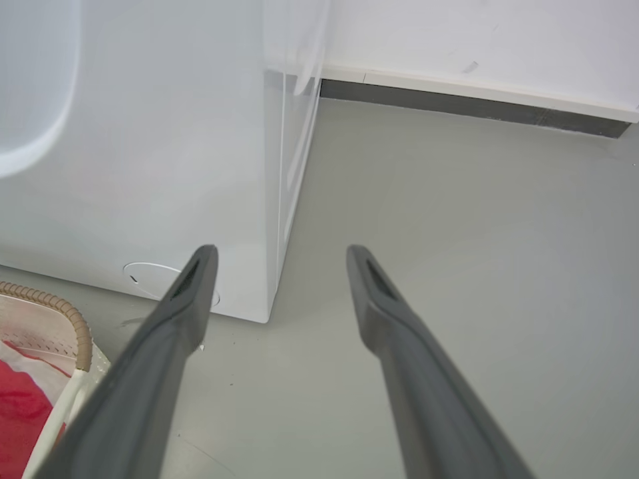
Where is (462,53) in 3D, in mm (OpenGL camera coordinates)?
(284, 372, -683)

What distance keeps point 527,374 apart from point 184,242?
0.459 metres

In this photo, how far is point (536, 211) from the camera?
633mm

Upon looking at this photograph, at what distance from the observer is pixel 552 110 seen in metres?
0.752

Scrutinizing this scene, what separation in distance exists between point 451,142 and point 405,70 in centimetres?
18.2

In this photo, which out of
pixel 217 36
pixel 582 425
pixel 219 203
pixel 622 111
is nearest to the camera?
pixel 217 36

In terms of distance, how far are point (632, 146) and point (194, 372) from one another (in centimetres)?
100.5

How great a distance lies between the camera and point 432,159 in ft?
2.268

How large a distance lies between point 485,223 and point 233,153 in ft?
1.742

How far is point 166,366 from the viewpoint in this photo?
6.7 centimetres

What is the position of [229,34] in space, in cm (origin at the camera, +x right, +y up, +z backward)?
(-3.9, 8.9, -13.7)

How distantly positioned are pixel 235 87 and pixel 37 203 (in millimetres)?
243

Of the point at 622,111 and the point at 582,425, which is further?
the point at 622,111

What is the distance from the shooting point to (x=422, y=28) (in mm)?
654

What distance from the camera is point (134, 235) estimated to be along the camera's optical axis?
283 mm

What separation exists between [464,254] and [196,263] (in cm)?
53.7

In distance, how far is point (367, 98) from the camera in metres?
0.787

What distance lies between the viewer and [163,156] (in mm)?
200

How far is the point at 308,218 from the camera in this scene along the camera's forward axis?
0.571m

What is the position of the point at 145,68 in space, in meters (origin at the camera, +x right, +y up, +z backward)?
(-0.086, 0.085, -0.152)

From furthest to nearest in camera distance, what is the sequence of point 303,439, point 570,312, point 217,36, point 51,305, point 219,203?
point 570,312 → point 303,439 → point 51,305 → point 219,203 → point 217,36

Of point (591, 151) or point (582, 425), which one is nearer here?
point (582, 425)

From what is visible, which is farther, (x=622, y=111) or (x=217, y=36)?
(x=622, y=111)
